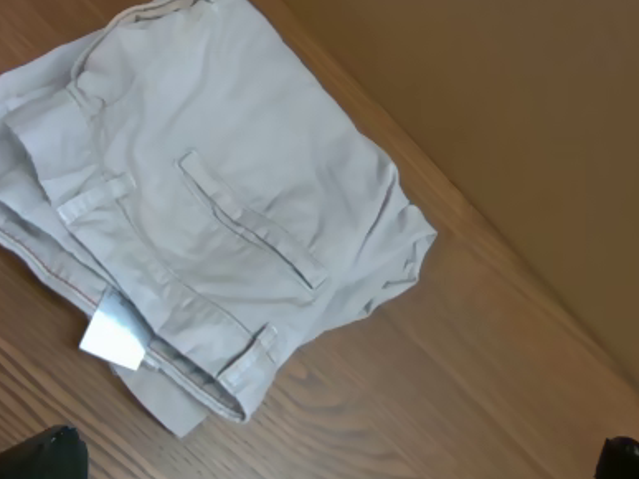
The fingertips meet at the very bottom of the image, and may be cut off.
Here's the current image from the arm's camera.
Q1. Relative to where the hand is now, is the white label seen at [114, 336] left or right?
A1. left

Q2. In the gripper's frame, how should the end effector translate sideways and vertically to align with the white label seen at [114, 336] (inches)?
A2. 5.4 inches left, 4.2 inches down

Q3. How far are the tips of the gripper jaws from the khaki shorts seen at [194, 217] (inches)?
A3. 12.1 inches

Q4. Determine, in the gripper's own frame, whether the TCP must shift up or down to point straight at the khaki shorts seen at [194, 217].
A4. down

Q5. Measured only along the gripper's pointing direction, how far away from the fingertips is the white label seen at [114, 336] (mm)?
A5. 200 millimetres

